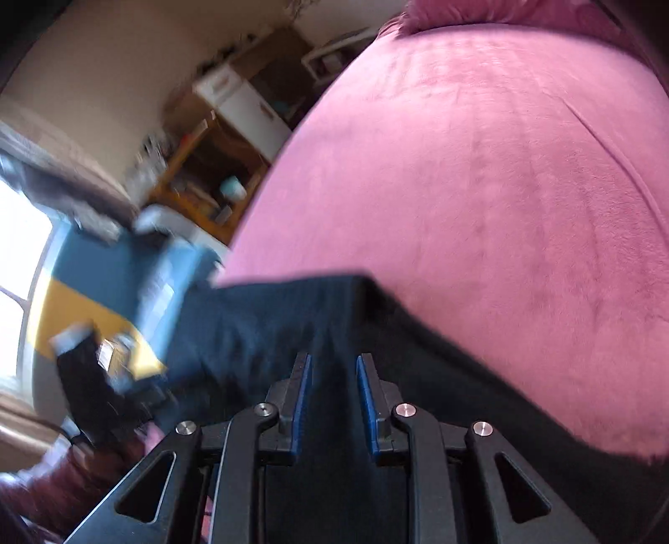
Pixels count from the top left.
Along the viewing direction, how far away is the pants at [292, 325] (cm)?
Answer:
17.8 cm
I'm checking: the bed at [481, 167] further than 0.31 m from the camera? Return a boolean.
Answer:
false
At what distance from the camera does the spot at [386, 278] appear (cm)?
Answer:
17.5 cm
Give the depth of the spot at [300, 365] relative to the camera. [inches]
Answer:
4.2 in
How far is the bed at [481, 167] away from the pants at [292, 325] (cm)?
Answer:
19.5 cm
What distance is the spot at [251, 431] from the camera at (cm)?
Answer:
6.6 cm
